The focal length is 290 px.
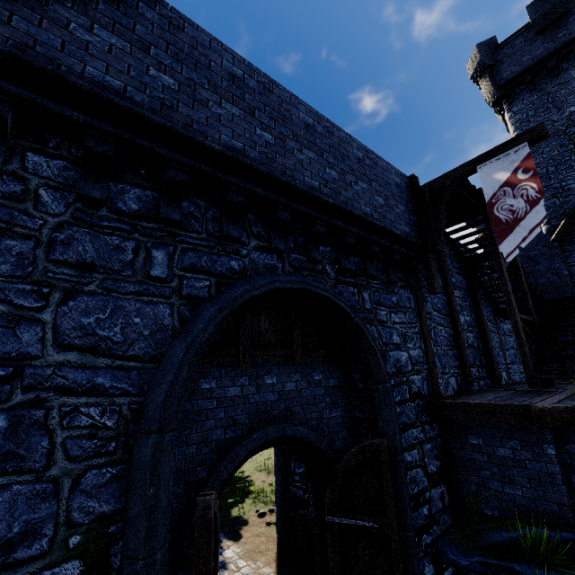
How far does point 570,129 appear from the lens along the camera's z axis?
47.3 ft

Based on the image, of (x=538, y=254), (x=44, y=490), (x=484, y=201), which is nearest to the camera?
(x=44, y=490)

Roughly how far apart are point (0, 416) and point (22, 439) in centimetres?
31

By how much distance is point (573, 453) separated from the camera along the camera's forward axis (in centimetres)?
603

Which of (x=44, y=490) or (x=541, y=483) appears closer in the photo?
(x=44, y=490)

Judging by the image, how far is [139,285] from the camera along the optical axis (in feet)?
12.8

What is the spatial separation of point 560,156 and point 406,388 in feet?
52.4

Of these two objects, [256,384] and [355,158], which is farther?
[355,158]

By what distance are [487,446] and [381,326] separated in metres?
3.79

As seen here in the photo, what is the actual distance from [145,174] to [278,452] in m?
8.39

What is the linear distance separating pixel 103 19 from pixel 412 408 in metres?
9.43

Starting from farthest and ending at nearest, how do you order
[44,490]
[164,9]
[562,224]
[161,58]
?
1. [562,224]
2. [164,9]
3. [161,58]
4. [44,490]

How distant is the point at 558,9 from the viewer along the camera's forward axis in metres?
14.9

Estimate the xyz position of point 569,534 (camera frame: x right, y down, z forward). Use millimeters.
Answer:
(5319, 4658, 5430)

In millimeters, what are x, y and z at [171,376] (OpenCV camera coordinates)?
(-1472, 1131, 3637)

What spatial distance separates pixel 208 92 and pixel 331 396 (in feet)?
22.0

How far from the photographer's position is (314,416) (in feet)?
21.1

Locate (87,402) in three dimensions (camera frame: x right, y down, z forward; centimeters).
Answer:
(-225, 130, 324)

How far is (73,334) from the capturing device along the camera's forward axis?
3309 millimetres

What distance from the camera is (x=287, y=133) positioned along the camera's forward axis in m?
6.01

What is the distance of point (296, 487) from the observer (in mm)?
8344

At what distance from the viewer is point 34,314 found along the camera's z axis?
10.3 feet

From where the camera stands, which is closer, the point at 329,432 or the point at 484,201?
the point at 329,432
